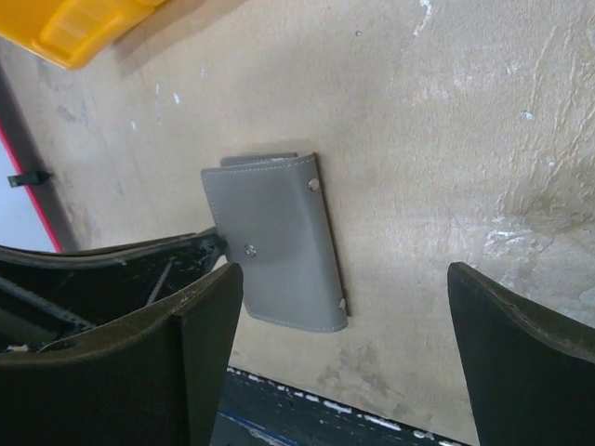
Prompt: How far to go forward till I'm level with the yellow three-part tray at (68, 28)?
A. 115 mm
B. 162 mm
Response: B

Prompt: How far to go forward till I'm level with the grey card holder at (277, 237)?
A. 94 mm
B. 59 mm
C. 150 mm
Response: B

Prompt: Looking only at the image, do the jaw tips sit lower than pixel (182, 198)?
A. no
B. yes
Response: B

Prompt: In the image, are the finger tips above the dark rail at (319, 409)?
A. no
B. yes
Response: B

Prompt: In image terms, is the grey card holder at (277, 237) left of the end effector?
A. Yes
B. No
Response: A

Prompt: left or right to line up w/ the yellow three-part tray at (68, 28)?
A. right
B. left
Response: B

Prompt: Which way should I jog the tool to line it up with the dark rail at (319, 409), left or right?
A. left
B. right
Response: A

